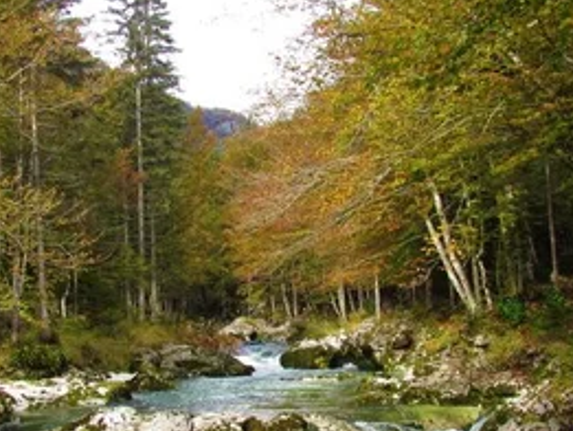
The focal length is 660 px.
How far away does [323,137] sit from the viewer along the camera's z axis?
1559 centimetres

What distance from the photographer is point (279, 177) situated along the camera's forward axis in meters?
11.0

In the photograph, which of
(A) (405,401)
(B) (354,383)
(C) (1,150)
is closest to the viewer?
(A) (405,401)

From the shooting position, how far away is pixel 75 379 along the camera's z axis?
52.8 ft

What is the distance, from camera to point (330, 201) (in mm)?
9833

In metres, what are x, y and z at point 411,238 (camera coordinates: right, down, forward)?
(3.67, 0.77, 20.15)

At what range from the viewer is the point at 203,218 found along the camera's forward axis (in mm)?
37442

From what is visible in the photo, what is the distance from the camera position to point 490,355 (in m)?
15.2

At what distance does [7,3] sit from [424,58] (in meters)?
16.4

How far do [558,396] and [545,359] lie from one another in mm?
4696

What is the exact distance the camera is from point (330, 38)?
8967 mm

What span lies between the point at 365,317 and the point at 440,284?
4.79 metres

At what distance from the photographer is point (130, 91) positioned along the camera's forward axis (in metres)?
34.9

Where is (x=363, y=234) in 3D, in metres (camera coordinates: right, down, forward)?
(2.29, 0.66, 20.64)

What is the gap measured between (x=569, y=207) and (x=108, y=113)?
1979 centimetres

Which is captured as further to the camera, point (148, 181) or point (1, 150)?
point (148, 181)

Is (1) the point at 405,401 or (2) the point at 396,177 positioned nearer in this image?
(2) the point at 396,177

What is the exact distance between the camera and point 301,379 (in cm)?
1891

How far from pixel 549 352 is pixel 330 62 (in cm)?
799

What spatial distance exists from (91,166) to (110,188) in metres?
1.38

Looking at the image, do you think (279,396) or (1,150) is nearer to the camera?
(279,396)

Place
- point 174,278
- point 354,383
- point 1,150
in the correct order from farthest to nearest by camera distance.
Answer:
point 174,278 > point 1,150 > point 354,383

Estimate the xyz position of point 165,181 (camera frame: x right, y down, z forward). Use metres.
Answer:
(-6.55, -1.71, 35.15)
